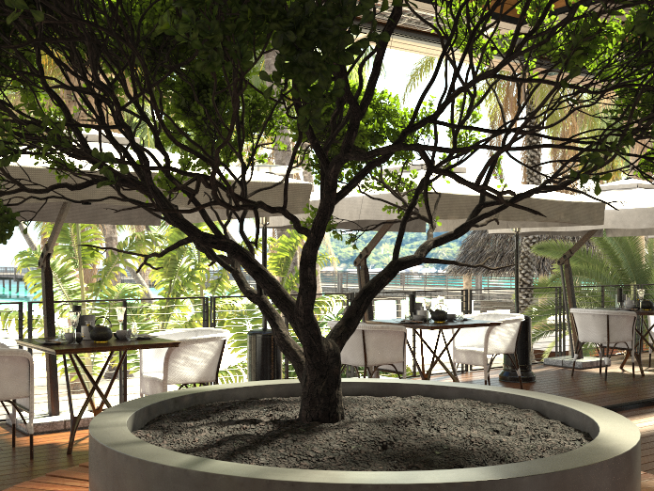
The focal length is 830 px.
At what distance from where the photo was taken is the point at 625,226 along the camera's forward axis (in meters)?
8.83

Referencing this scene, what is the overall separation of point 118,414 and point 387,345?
4.97 meters

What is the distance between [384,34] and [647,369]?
998cm

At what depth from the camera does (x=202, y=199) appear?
5323mm

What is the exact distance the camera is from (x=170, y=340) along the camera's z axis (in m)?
6.07

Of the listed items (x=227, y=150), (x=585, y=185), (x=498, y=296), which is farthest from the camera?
(x=498, y=296)

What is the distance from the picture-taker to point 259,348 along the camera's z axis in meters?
7.19

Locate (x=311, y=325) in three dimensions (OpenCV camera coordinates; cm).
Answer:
(-5, 23, 241)

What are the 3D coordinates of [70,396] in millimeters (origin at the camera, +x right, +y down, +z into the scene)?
(-1850, 1085, 5916)

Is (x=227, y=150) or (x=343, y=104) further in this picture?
(x=227, y=150)

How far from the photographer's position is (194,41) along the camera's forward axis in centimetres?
132

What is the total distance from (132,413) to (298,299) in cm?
68

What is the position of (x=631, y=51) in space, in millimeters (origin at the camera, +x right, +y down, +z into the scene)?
(928, -591, 2587)

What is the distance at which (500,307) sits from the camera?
42890 millimetres

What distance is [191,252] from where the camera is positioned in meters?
14.8

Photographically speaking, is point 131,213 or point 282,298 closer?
point 282,298

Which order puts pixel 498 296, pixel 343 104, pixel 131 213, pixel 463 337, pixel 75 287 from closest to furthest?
pixel 343 104
pixel 131 213
pixel 463 337
pixel 75 287
pixel 498 296

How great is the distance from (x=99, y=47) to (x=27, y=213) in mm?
4927

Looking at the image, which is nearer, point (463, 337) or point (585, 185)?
point (463, 337)

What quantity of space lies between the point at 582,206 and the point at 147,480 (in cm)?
639

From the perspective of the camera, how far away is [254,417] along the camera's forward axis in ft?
8.49

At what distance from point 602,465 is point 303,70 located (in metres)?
1.25

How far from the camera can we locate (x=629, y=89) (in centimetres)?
285
